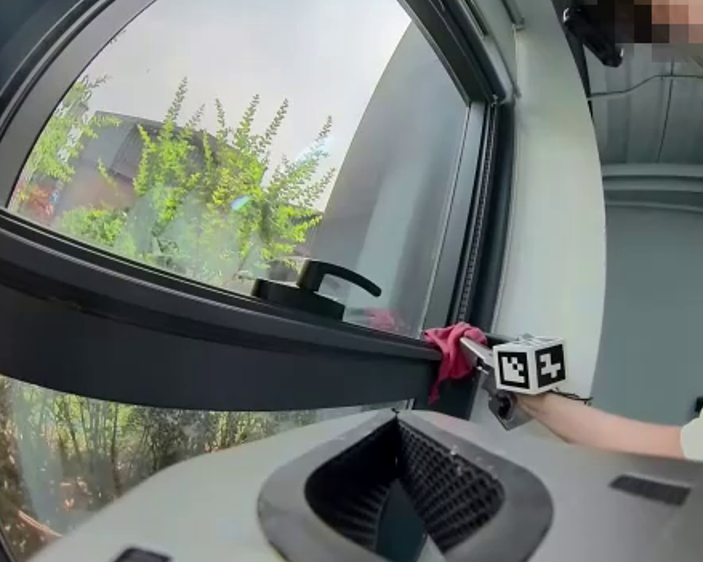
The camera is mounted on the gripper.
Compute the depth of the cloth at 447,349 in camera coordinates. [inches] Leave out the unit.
16.3
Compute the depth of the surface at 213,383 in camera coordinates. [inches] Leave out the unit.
7.2
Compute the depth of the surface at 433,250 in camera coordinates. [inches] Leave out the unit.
21.8
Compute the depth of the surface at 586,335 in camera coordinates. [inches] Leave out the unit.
12.4
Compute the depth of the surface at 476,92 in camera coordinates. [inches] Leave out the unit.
21.6
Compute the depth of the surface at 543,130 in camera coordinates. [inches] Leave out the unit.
18.8
